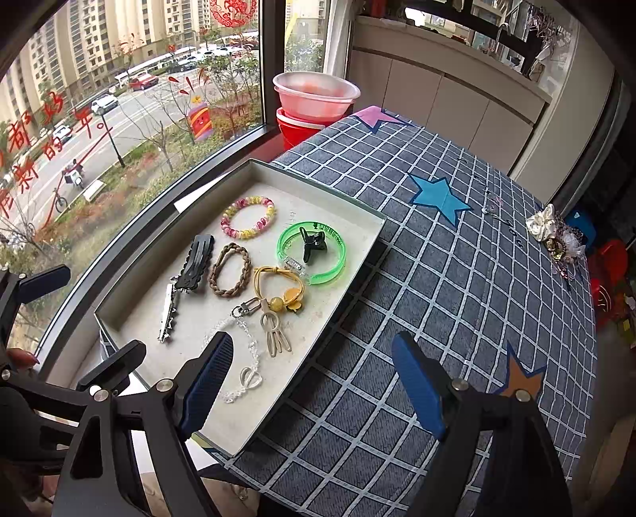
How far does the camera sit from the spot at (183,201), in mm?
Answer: 824
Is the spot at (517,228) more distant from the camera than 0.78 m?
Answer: No.
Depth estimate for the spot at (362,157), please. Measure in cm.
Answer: 39.6
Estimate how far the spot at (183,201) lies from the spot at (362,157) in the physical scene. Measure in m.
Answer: 0.725
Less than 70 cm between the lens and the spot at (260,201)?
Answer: Yes.
